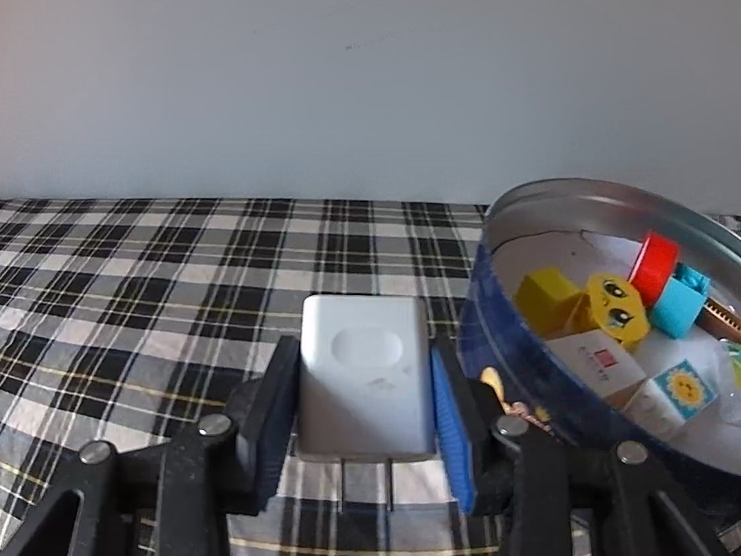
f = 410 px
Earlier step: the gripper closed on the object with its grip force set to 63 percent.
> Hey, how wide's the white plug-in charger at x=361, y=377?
34 mm
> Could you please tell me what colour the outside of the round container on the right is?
The outside of the round container is dark blue.
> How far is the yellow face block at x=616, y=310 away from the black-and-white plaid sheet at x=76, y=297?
350 mm
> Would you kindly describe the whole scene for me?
A gripper is holding a small object with two metal prongs above a plaid cloth. To the right is an open round tin with several colourful blocks and other small items inside. A plain, pale wall fills the background.
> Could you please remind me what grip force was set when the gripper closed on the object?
63 percent.
